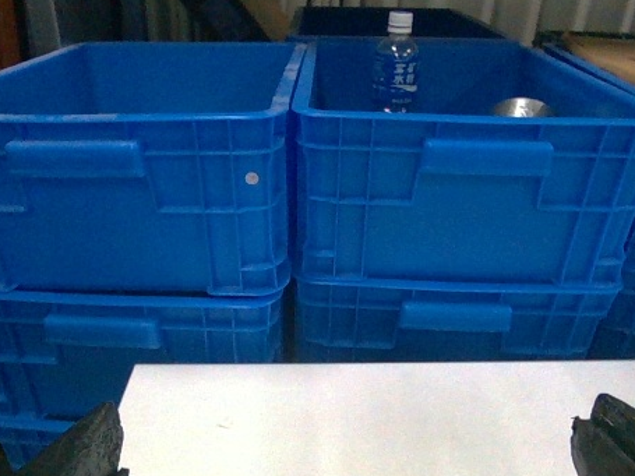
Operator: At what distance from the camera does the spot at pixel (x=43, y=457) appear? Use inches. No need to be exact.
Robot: approximately 3 inches
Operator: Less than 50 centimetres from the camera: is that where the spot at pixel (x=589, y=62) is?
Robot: nope
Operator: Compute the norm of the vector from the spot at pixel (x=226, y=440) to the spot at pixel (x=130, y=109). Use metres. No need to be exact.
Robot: approximately 0.56 metres
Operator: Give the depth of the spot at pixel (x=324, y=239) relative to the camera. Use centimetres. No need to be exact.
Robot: approximately 51 centimetres
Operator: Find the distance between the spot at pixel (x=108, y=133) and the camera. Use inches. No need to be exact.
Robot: approximately 17 inches
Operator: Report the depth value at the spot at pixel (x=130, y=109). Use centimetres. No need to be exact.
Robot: approximately 82 centimetres
